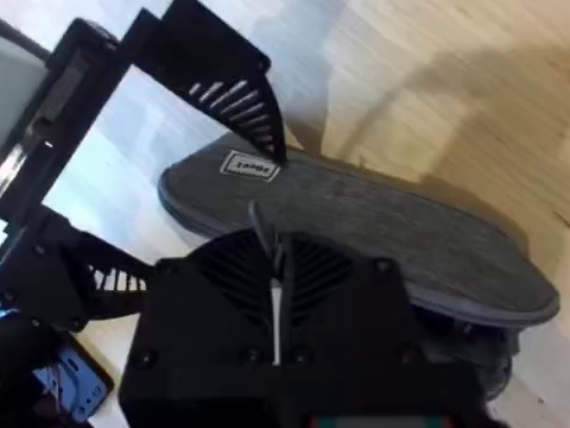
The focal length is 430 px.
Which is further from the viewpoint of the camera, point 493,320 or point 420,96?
point 420,96

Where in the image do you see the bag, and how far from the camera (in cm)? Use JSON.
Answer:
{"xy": [397, 237], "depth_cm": 23.1}

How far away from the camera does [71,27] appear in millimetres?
173

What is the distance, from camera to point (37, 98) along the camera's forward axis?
175 mm

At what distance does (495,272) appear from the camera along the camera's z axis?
22.6 centimetres

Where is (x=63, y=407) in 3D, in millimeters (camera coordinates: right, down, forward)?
(-231, 202, 449)

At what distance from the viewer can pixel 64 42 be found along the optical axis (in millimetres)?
173

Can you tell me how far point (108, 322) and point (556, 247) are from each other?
0.373 metres

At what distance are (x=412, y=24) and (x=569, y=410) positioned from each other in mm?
265

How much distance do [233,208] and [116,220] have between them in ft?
0.633

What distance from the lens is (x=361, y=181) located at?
0.265 meters

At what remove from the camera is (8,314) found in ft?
1.413

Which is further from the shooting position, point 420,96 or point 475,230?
point 420,96

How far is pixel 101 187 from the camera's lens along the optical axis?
1.251 ft

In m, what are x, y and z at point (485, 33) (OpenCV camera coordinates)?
(0.118, -0.106, 0.258)

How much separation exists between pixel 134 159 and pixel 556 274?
1.042ft

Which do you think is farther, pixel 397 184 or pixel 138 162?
pixel 138 162

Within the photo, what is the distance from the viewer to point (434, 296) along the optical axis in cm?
21.5
